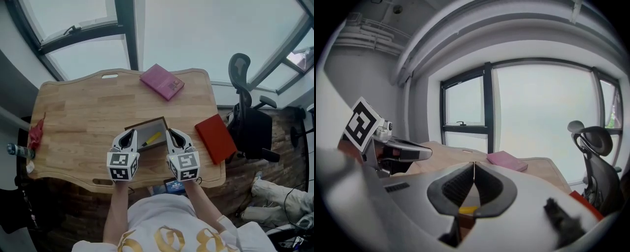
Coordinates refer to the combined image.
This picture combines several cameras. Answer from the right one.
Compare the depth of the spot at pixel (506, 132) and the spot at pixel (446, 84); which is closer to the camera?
The spot at pixel (506, 132)

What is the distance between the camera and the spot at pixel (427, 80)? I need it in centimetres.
103.3 cm

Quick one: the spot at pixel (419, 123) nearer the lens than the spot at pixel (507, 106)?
No

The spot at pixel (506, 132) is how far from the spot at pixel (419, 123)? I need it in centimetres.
148.0 cm

